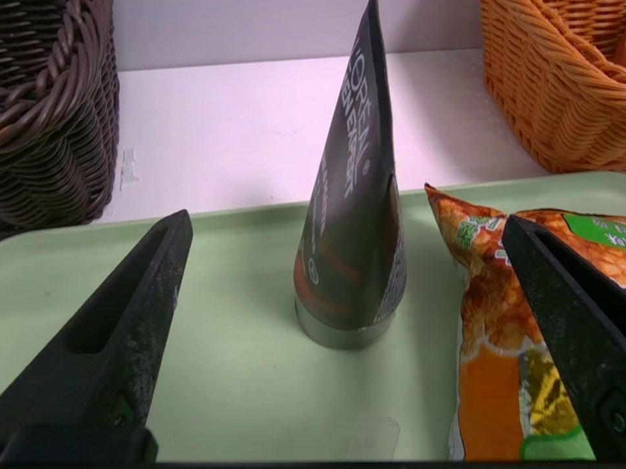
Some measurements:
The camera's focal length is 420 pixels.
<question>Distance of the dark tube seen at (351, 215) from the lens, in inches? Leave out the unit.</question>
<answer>4.1</answer>
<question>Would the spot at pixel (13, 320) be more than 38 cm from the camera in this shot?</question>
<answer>Nope.</answer>
